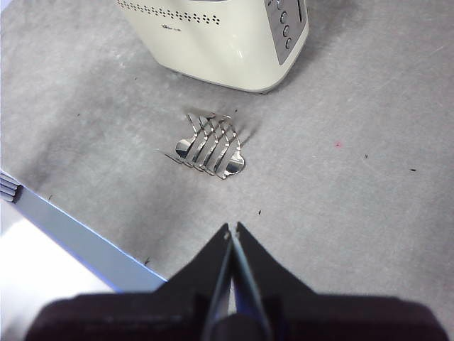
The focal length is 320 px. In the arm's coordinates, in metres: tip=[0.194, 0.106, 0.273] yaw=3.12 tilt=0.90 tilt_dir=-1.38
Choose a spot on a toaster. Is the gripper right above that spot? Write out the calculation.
Toaster: at (237, 44)
Going straight down, the gripper lands at: (291, 311)
Error right in the image ≈ -0.031 m
Error up in the image ≈ 0.281 m
Image right, in the arm's axes = (cos(yaw), sin(yaw)) = (cos(3.12), sin(3.12)) = (-1.000, 0.022)
Image up, in the arm's axes = (-sin(yaw), cos(yaw)) = (-0.022, -1.000)
Move = error right · image right + error up · image up = -0.031 · (-1.000, 0.022) + 0.281 · (-0.022, -1.000) = (0.025, -0.282) m
Goal = tip + move = (0.194, 0.106) + (0.025, -0.282) = (0.219, -0.176) m
Length of the move = √(0.025² + (-0.282)²) = 0.283 m
Lined up (within 0.02 m)? 0.283 ≥ 0.02, so no
